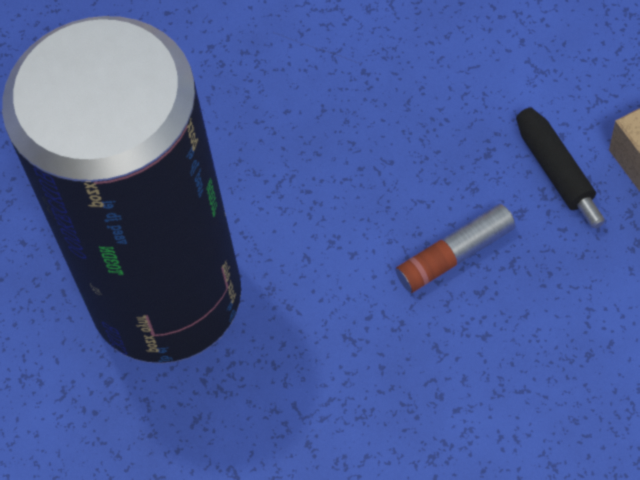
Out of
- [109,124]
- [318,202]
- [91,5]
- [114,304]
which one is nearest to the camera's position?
[109,124]

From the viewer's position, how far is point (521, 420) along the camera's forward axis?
1.667 feet

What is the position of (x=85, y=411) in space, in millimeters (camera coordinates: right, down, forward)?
(-79, 58, 518)

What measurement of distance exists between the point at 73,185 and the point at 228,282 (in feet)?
0.338

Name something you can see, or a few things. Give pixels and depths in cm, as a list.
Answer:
- can (127, 183): 41.3 cm
- battery (455, 248): 52.7 cm

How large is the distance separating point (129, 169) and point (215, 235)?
7.0 centimetres

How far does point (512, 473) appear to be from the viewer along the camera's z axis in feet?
1.641

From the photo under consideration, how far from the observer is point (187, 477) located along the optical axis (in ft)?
1.659

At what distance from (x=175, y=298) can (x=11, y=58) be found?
156 mm

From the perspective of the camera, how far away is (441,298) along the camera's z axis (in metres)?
0.530

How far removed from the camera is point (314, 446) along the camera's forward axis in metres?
0.508

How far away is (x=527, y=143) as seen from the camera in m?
0.549

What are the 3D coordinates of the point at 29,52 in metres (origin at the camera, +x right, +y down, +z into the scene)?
(-0.080, -0.052, 0.425)

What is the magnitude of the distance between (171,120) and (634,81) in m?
0.220

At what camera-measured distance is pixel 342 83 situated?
22.55 inches

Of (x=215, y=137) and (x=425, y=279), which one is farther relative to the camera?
(x=215, y=137)

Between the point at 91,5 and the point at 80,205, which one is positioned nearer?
the point at 80,205

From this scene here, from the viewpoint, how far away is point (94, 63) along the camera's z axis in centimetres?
42.1
